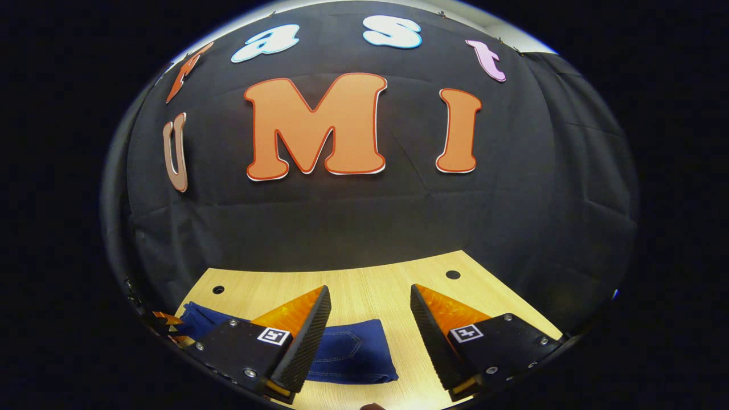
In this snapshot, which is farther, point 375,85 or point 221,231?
point 221,231

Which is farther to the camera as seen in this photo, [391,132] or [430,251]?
[430,251]

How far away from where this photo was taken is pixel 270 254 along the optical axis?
20.90 inches

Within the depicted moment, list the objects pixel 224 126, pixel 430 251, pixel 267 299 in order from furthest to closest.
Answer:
pixel 430 251, pixel 267 299, pixel 224 126

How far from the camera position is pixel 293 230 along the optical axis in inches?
19.82

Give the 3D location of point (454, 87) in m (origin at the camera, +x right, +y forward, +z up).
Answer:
(0.260, 0.369, 0.408)

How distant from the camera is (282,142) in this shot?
0.38 metres

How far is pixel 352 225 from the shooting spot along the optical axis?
0.53 meters

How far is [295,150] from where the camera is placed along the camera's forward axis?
0.40 meters

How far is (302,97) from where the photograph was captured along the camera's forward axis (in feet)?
1.10

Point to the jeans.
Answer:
[350, 353]

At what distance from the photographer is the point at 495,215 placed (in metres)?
0.63

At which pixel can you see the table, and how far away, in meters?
(370, 285), 0.525 meters

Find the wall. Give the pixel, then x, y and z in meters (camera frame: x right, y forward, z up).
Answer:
[353, 222], at (-0.035, 0.523, -0.041)

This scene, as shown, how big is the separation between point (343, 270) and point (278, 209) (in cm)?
32.5

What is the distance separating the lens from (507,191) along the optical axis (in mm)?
578

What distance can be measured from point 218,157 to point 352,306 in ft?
1.95

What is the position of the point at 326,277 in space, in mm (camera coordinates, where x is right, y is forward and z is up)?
(-132, 561, -257)

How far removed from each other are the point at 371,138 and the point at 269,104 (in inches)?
10.97

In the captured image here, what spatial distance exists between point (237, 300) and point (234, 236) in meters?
0.24
